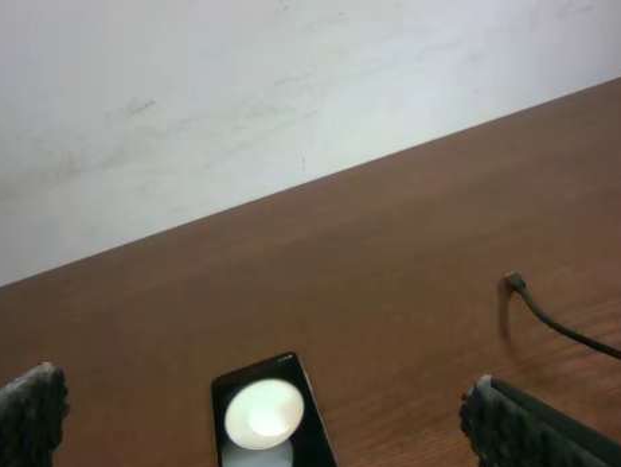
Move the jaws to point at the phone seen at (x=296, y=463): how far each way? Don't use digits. one centimetre to the right, seventeen centimetres down
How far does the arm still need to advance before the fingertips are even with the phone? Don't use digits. eleven centimetres
